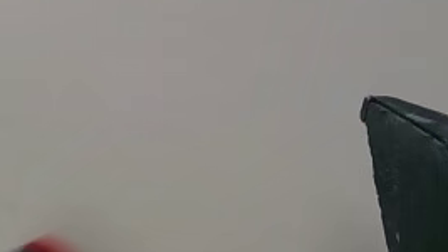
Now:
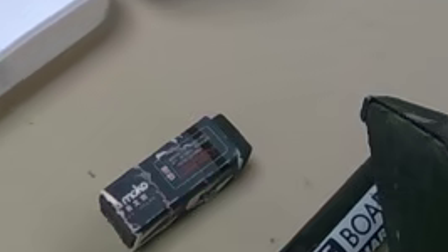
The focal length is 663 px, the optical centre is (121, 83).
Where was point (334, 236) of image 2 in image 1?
out of view
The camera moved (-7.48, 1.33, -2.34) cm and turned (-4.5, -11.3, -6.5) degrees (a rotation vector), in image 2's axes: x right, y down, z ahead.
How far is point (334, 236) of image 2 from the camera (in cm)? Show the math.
Same point in image 1: out of view, so can't triangulate
Depth by eye ≈ 16.9 cm
